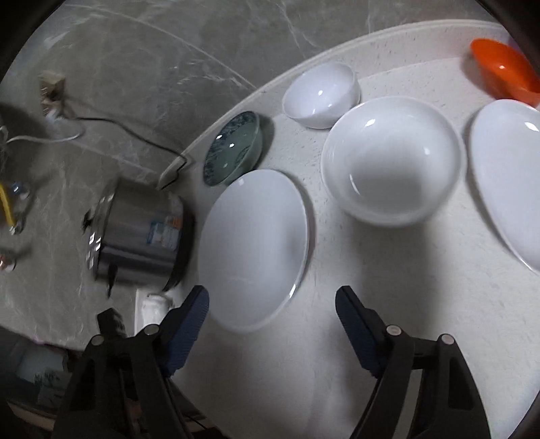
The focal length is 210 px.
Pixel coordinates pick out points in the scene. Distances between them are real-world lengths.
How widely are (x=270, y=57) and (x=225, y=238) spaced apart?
0.289 m

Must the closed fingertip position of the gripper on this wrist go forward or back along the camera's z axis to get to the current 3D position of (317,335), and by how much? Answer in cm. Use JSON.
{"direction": "forward", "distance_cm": 5.5}

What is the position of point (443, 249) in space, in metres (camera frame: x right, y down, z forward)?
(0.141, 0.013, 0.125)

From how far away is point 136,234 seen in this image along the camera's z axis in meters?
0.305

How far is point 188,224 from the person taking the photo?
39.4 centimetres

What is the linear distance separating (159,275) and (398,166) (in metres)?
0.417

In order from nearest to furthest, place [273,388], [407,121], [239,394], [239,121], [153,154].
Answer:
[407,121], [273,388], [239,394], [239,121], [153,154]

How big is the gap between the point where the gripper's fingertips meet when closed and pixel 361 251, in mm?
98

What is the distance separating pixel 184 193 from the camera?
19.98 inches

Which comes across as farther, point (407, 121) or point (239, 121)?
point (239, 121)

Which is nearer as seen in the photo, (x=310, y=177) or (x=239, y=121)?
(x=310, y=177)

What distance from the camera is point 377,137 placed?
187 millimetres

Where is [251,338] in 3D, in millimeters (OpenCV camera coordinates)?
(-25, 132, 238)

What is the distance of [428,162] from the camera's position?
0.475ft

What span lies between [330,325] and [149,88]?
1.459ft

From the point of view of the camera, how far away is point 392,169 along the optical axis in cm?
17.1

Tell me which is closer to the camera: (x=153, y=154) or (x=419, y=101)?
(x=419, y=101)

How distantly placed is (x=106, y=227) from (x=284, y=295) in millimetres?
301

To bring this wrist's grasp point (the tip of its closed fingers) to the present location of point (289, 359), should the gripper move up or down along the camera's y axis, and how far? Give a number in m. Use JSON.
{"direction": "down", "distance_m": 0.100}

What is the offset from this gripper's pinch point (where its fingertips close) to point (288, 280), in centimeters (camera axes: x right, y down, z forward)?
(1.8, 1.4, 9.1)

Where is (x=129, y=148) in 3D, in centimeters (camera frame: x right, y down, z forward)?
(-37.7, -22.7, 42.1)

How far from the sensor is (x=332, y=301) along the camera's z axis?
0.605 feet

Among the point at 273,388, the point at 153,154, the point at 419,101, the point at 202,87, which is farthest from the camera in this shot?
the point at 153,154

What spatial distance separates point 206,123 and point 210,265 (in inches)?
10.88

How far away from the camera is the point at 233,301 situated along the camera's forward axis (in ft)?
0.905

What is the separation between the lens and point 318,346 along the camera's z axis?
17.9 cm

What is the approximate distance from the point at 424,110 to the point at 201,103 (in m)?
0.344
